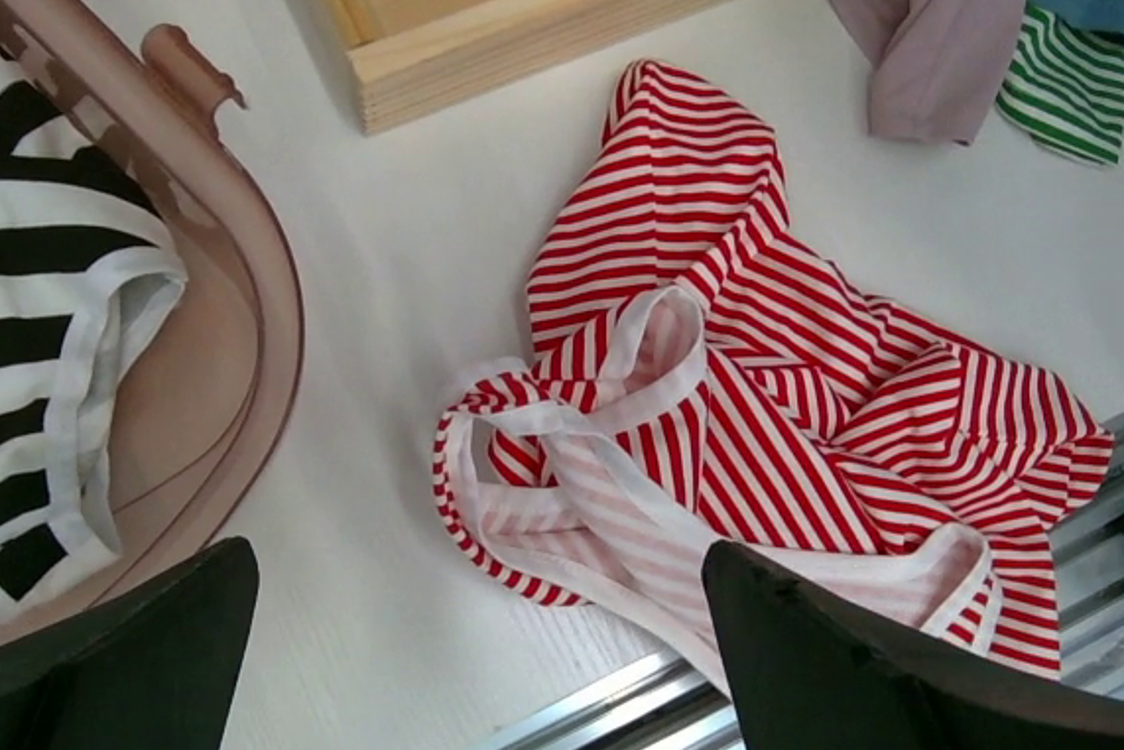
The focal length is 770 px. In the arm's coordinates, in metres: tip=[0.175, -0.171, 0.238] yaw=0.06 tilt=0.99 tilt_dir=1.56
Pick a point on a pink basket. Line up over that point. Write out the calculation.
Pink basket: pixel (239, 315)
Where the gripper would land: (439, 553)
Gap right in the image: about -0.097 m
Gap up in the image: about 0.109 m
Image right, in the arm's axes = (cos(yaw), sin(yaw)) = (cos(0.06), sin(0.06)) = (0.998, 0.060)
Image up, in the arm's axes = (-sin(yaw), cos(yaw)) = (-0.060, 0.998)
Move = gap right * image right + gap up * image up = -0.097 * (0.998, 0.060) + 0.109 * (-0.060, 0.998) = (-0.103, 0.103) m
New position = tip + move = (0.175, -0.171) + (-0.103, 0.103) = (0.072, -0.068) m
Length of the move = sqrt((-0.103)^2 + 0.103^2) = 0.146 m
Lined up already (within 0.02 m)? 0.146 >= 0.02, so no
